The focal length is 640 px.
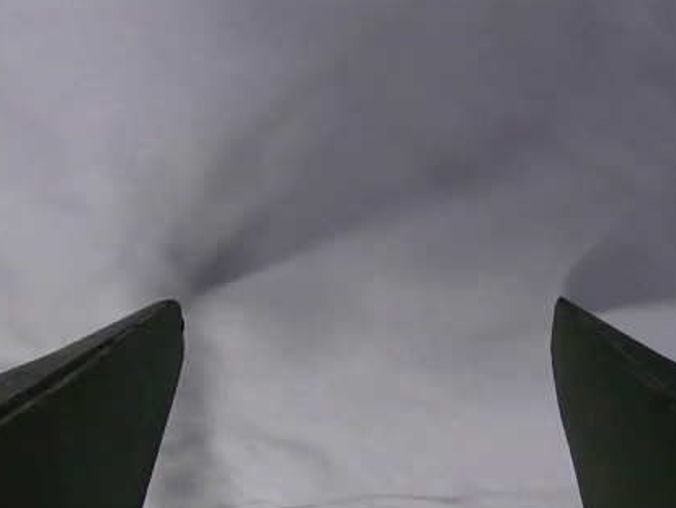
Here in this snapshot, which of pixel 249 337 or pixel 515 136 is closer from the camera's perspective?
pixel 515 136

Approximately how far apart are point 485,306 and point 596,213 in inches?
1.41

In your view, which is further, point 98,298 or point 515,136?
point 98,298

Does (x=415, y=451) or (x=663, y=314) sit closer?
(x=663, y=314)

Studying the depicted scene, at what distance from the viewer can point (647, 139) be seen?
0.404 ft

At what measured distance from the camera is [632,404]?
0.096m

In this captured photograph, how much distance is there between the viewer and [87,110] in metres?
0.138

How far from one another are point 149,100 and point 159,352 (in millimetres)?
52

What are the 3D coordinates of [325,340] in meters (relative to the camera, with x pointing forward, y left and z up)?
(0.170, 0.003, -0.023)

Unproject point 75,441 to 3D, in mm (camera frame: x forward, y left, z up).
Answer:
(104, 41, -29)

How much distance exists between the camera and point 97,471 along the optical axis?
0.111 m

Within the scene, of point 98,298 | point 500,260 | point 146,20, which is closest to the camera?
point 146,20

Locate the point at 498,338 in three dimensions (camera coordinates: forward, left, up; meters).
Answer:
(0.161, -0.041, -0.022)

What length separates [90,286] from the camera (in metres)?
0.170

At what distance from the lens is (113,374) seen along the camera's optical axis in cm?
11.7

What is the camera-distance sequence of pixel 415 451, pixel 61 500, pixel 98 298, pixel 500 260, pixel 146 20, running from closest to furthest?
1. pixel 61 500
2. pixel 146 20
3. pixel 500 260
4. pixel 98 298
5. pixel 415 451

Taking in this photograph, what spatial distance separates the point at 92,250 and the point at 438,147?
0.089 metres

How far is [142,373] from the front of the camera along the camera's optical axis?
13.0cm

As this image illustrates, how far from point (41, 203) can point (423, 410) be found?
11.2 centimetres

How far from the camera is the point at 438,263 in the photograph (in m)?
0.151

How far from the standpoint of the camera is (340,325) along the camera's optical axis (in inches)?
6.56

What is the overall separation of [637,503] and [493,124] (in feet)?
0.240
